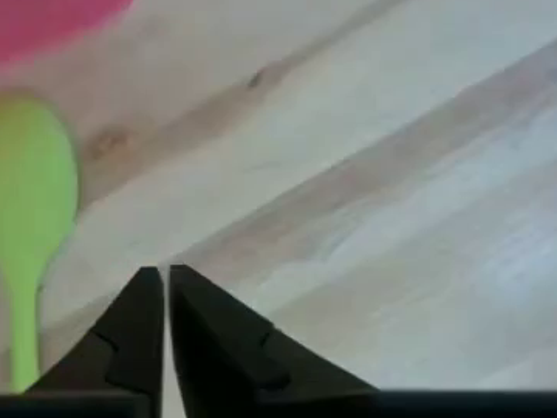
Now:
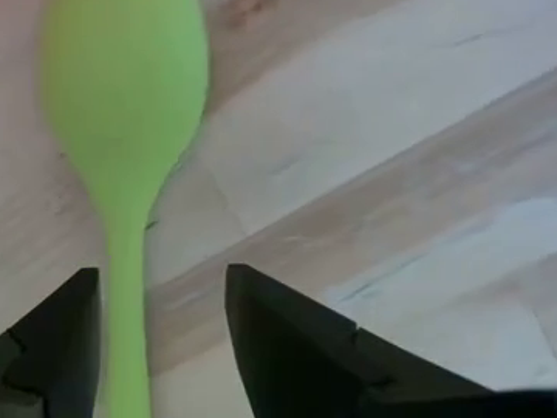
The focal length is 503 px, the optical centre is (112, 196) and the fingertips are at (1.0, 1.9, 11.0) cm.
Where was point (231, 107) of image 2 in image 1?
[96, 208]
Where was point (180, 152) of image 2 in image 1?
[60, 238]
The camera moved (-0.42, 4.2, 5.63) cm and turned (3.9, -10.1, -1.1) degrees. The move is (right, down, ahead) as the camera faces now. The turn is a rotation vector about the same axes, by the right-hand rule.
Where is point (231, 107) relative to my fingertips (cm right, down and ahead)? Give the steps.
In image 1: (96, 208)
Lens distortion: small
Without the rotation = (96, 208) rotated by (-3.9, 10.1, 1.1) degrees = (185, 243)
Parallax in y = 243 − 107 = 136 px
Pixels from centre = 243 − 196 = 47 px
Depth = (focal length × move down − pixels from centre × move ahead) ÷ parallax = (503 × 4.2 − 47 × 5.63) ÷ 136 = (2112.6 − 264.61) ÷ 136 = 1847.99 ÷ 136 = 13.6 cm
Right of the camera = (x − centre x) × depth ÷ focal length = (231 − 112) × 13.6 ÷ 503 = 3.2 cm
Down from the camera = (y − centre y) × depth ÷ focal length = (107 − 196) × 13.6 ÷ 503 = -2.4 cm
From the fingertips = (right, down, depth) − fingertips = (3.2, -2.4, 13.6) − (1.0, 1.9, 11.0) = (2.2, -4.3, 2.6) cm
Would closing now pinch that exact spot? no
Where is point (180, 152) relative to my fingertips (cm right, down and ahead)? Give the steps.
In image 1: (60, 238)
Lens distortion: small
Without the rotation = (60, 238) rotated by (-3.9, 10.1, 1.1) degrees = (148, 272)
Parallax in y = 272 − 152 = 120 px
Pixels from centre = 272 − 196 = 76 px
Depth = (focal length × move down − pixels from centre × move ahead) ÷ parallax = (503 × 4.2 − 76 × 5.63) ÷ 120 = (2112.6 − 427.88) ÷ 120 = 1684.72 ÷ 120 = 14.0 cm
Right of the camera = (x − centre x) × depth ÷ focal length = (180 − 112) × 14.0 ÷ 503 = 1.9 cm
Down from the camera = (y − centre y) × depth ÷ focal length = (152 − 196) × 14.0 ÷ 503 = -1.2 cm
From the fingertips = (right, down, depth) − fingertips = (1.9, -1.2, 14.0) − (1.0, 1.9, 11.0) = (0.9, -3.1, 3.0) cm
Would closing now pinch that exact spot? no
